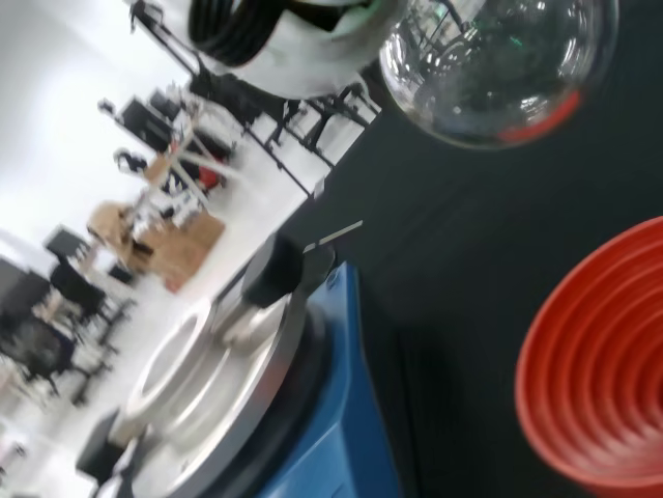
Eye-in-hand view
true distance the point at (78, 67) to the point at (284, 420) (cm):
581.5
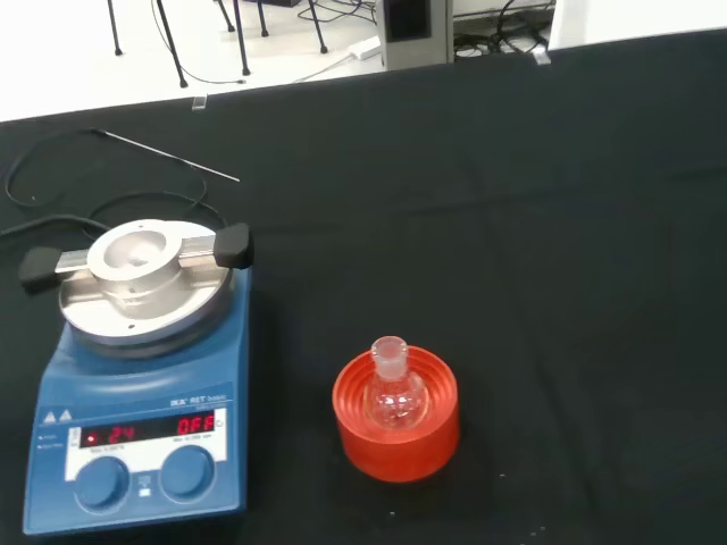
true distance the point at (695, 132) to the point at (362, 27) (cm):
239.5
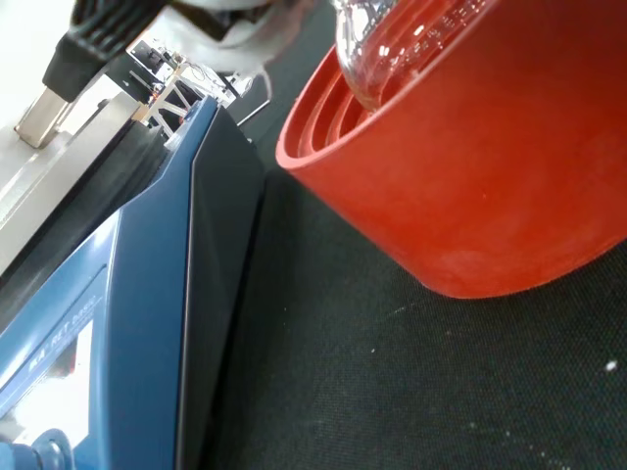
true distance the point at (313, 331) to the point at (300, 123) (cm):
6.4
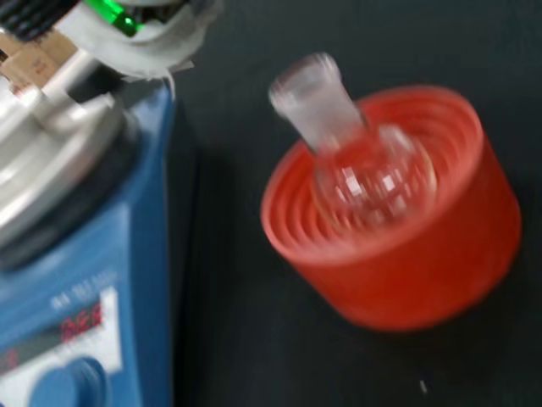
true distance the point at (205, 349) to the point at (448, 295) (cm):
12.7
